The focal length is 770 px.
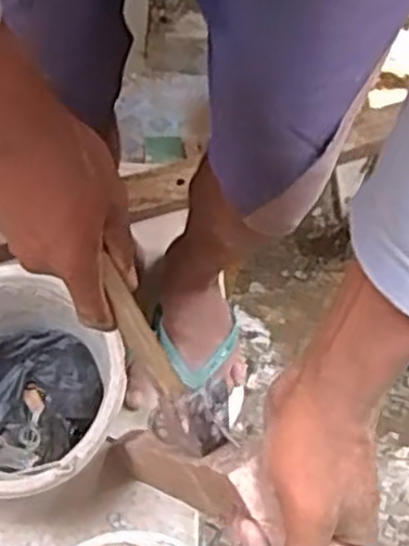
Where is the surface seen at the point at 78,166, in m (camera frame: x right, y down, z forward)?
(-0.072, -0.059, 0.444)

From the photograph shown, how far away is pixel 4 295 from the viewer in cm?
88.6

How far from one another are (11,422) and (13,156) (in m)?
0.517

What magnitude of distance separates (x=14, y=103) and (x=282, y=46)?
21.1 centimetres

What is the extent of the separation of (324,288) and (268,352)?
282mm

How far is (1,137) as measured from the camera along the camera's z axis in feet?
1.451

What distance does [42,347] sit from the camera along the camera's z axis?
0.906 meters

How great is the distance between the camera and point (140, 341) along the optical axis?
49.9cm

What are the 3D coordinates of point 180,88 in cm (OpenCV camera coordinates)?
(-9.1, -62.6, 281.1)

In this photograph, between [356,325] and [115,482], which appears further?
[115,482]

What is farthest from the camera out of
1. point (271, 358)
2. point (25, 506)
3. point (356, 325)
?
point (271, 358)

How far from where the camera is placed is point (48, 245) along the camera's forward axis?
0.453 meters

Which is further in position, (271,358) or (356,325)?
(271,358)

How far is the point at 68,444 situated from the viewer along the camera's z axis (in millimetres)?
803

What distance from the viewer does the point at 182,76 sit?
280.9cm

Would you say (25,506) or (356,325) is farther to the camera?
(25,506)

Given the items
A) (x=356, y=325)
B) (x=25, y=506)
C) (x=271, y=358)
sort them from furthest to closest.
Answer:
(x=271, y=358), (x=25, y=506), (x=356, y=325)

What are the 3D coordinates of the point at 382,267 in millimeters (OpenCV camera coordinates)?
(82, -1, 373)

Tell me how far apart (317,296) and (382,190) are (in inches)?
82.88

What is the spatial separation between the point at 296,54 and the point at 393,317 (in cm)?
25.2

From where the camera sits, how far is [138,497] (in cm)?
92.7

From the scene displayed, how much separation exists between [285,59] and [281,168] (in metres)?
0.078

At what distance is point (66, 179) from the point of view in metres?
0.441
